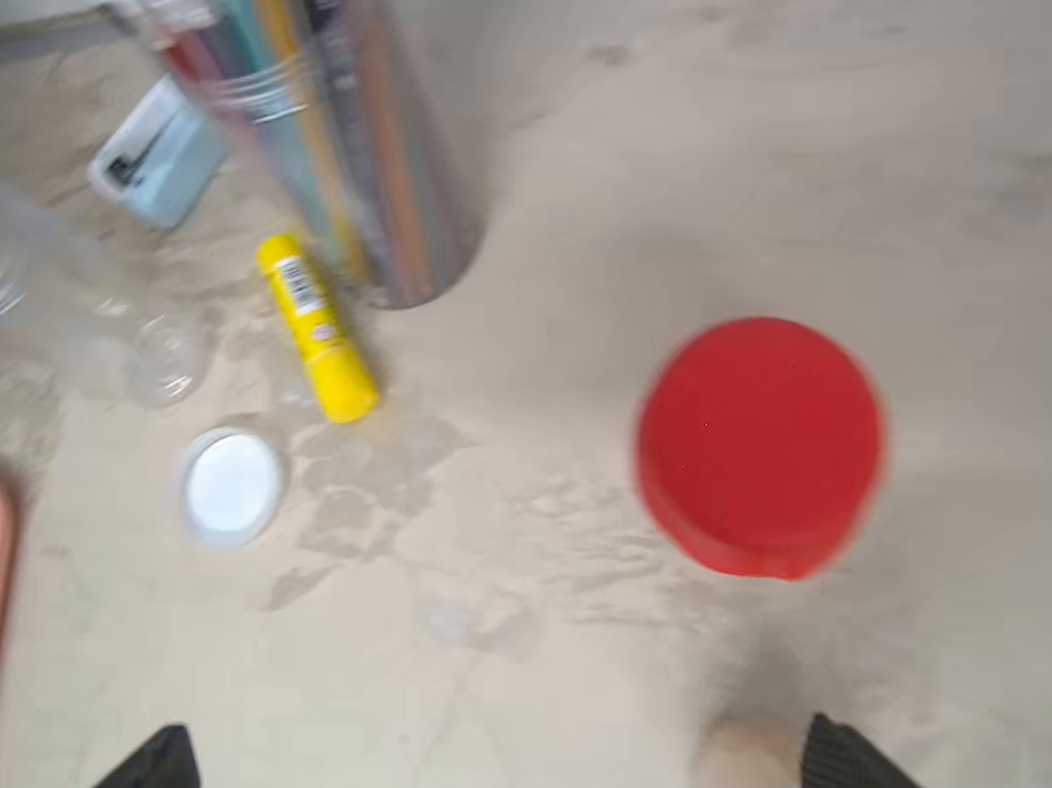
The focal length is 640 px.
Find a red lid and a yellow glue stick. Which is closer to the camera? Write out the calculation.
Red lid: pixel (760, 433), depth ≈ 18.7 cm
Yellow glue stick: pixel (340, 378), depth ≈ 30.8 cm
Compare the depths: 18.7 < 30.8
Closer to the camera: red lid
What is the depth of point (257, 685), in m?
0.297
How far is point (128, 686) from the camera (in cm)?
30.8
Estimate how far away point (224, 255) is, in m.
0.370
